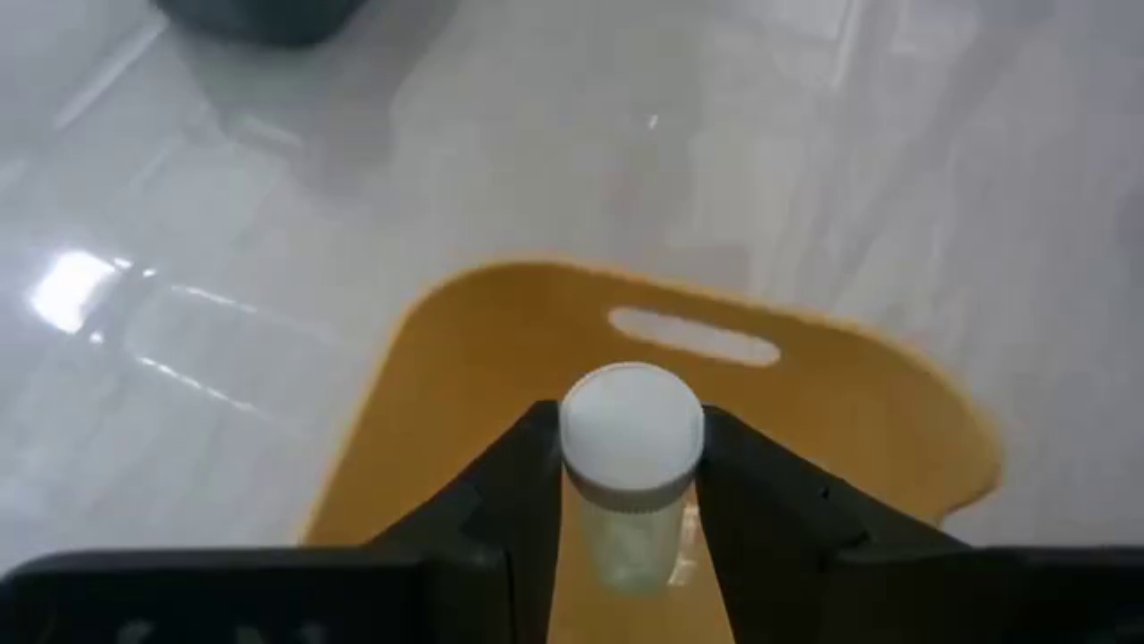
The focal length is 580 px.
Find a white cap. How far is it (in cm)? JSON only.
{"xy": [630, 408], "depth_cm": 10.0}
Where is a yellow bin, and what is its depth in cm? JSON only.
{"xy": [506, 333], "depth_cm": 16.4}
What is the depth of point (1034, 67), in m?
0.290
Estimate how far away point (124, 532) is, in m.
0.205
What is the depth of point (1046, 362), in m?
0.225
